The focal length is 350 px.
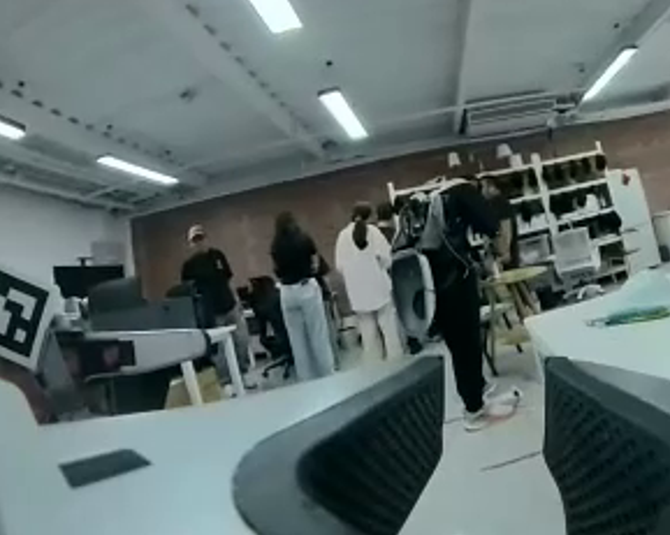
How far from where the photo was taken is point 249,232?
5.181 metres

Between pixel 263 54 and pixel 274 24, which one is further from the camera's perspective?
pixel 263 54

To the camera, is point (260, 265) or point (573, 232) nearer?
point (573, 232)

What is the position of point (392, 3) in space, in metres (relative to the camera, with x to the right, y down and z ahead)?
(0.276, -1.938, 2.185)

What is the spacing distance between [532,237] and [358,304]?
92.62 inches

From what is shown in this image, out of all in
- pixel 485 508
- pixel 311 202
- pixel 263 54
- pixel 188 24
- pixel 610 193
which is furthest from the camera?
pixel 311 202

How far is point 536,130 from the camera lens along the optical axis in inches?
147.66

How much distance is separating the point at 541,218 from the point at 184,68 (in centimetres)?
416.7

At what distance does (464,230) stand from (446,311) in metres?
0.456

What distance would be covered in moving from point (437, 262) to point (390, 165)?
9.951 feet

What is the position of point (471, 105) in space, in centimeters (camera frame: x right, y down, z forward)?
(158.4, -200.8, 382.7)

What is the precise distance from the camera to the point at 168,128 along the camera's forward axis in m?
3.971

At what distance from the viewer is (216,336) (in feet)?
9.283

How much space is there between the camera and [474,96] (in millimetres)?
3808

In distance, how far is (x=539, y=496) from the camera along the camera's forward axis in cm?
115.0

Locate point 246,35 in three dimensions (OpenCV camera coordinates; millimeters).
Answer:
(-814, -1709, 2530)

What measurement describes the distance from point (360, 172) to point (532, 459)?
398.8 cm

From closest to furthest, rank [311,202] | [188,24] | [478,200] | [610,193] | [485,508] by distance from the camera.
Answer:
[485,508] → [478,200] → [188,24] → [610,193] → [311,202]

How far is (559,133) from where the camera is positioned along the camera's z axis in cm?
363.1

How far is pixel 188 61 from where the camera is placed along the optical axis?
2.785 meters

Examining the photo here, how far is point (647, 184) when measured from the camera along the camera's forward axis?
3.163m

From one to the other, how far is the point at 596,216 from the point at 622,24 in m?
2.458
